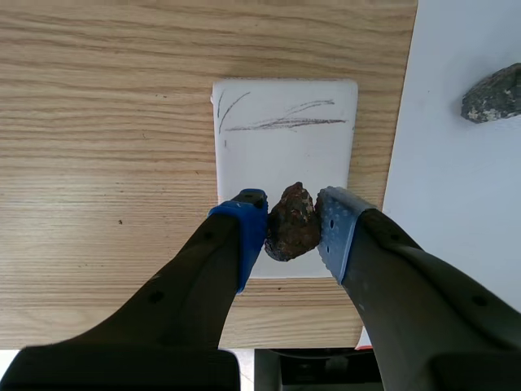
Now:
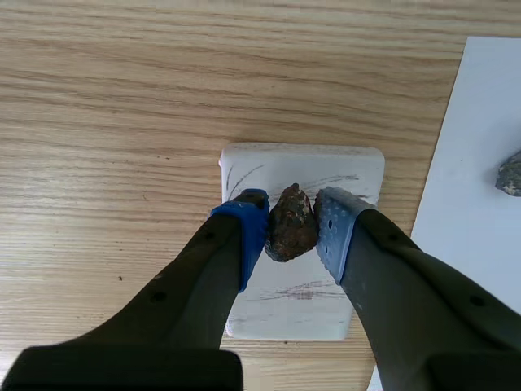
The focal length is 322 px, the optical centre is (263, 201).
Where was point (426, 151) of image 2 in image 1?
[397, 83]
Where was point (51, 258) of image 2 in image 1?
[56, 203]
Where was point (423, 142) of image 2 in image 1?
[393, 74]
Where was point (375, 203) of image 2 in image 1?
[352, 128]
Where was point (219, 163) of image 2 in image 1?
[211, 100]
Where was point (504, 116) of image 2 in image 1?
[462, 49]
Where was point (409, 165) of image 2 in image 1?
[382, 98]
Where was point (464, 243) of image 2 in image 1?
[439, 177]
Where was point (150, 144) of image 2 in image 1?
[148, 83]
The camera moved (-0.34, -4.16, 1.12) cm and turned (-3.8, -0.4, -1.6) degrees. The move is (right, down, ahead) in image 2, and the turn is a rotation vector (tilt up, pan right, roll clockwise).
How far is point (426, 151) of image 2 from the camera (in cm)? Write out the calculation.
Same point in image 1: (397, 83)
Lens distortion: small
With the camera's turn undone = (397, 83) rotated by (3.8, 0.4, 1.6) degrees = (407, 62)
Parallax in y = 62 - 151 = -89 px
Pixels from centre = 62 - 201 = -139 px
Depth = (focal length · move down - pixels from centre · move ahead) / parallax = (322 · (-4.16) - (-139) · 1.12) / (-89) = (-1339.52 - (-155.68)) / (-89) = -1183.84 / (-89) = 13.3 cm
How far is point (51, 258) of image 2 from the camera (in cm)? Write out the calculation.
Same point in image 1: (56, 203)
Lens distortion: small
With the camera's turn undone = (56, 203) rotated by (3.8, 0.4, 1.6) degrees = (59, 176)
Parallax in y = 176 - 258 = -82 px
Pixels from centre = 176 - 201 = -25 px
Depth = (focal length · move down - pixels from centre · move ahead) / parallax = (322 · (-4.16) - (-25) · 1.12) / (-82) = (-1339.52 - (-28)) / (-82) = -1311.52 / (-82) = 16.0 cm
